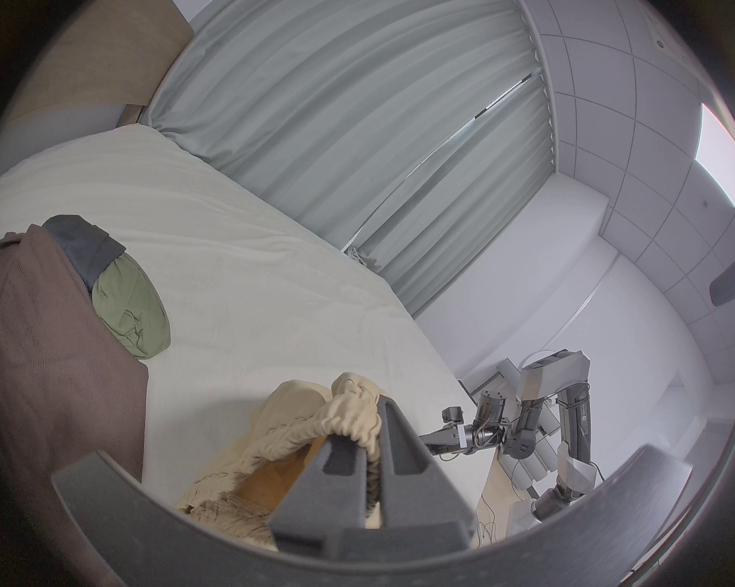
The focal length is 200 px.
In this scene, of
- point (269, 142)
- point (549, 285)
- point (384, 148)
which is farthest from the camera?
point (549, 285)

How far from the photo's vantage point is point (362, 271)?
4.616ft

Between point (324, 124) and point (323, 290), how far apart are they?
2.848 feet

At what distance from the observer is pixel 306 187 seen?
102.4 centimetres

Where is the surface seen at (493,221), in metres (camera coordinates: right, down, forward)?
(1.318, -0.760, 1.809)

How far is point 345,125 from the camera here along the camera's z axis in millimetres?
859

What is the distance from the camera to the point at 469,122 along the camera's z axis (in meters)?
1.052

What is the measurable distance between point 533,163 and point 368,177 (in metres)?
1.880

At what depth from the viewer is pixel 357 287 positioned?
3.282 ft

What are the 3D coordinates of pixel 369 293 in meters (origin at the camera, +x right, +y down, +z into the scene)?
(0.013, -0.003, 1.102)

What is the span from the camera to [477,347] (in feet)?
6.637

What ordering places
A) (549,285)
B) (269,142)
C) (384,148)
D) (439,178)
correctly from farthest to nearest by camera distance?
(549,285) → (439,178) → (384,148) → (269,142)

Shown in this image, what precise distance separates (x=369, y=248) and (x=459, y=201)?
34.90 inches

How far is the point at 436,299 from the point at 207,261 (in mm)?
2242

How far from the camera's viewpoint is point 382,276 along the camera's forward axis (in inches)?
70.82

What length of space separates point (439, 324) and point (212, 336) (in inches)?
88.68

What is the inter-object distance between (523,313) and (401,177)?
6.281 feet

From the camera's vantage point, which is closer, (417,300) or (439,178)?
(439,178)

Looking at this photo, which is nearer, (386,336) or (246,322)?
(246,322)

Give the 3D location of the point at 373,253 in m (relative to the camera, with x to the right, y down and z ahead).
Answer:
(0.047, -0.308, 1.519)

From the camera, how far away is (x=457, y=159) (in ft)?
3.954

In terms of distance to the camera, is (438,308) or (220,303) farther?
(438,308)

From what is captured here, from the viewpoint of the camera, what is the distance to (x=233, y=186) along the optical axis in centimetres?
74.9
